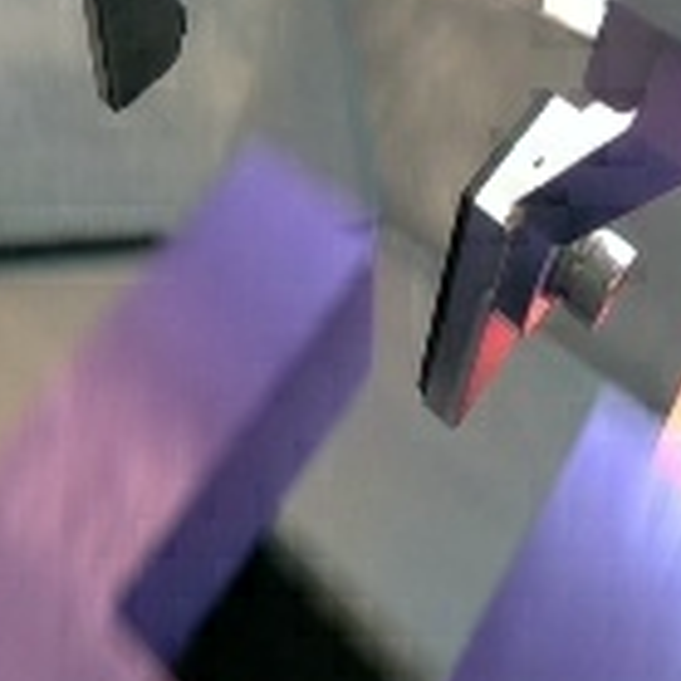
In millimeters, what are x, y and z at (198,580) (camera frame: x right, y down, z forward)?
(-23, 30, 124)

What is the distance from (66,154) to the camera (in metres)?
0.319

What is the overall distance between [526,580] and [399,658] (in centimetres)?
3.5

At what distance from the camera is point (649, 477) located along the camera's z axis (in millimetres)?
111

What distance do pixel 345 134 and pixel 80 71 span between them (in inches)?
10.01

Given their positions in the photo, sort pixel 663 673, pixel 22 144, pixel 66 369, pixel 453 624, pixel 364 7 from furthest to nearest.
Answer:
pixel 364 7 > pixel 22 144 > pixel 453 624 > pixel 66 369 > pixel 663 673

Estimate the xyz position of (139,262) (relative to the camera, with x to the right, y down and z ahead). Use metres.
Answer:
(-0.092, -0.027, 0.344)

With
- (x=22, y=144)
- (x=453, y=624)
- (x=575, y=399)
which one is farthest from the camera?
(x=575, y=399)

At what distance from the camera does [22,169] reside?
29.6 centimetres

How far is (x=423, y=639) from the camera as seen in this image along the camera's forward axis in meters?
0.230

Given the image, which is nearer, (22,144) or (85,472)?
(85,472)

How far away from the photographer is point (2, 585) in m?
0.103

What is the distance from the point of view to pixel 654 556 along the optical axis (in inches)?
4.16

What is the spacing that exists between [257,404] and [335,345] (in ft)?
0.068

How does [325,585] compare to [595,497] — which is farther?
[325,585]

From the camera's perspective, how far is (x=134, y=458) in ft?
0.367

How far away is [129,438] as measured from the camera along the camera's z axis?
4.47 inches

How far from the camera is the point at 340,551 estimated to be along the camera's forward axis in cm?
24.5

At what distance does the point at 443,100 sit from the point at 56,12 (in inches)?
12.10

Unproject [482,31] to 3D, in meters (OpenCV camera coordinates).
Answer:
(0.098, -0.163, 0.558)

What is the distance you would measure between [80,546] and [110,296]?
0.211 m
